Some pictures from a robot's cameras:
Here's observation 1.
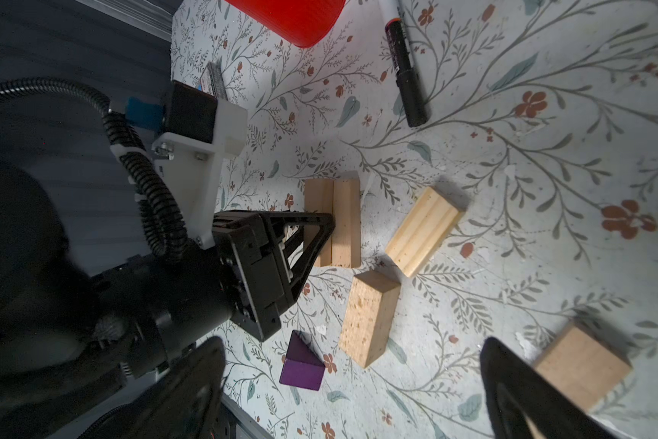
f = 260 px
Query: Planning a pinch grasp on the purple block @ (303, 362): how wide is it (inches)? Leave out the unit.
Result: 1.6
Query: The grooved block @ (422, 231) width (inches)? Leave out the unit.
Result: 1.2
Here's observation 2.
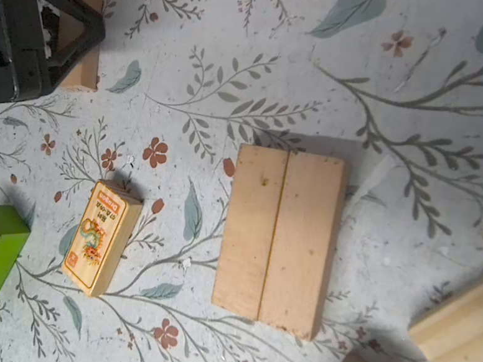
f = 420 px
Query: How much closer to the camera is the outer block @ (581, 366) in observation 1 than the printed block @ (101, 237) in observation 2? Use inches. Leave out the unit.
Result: 4.5
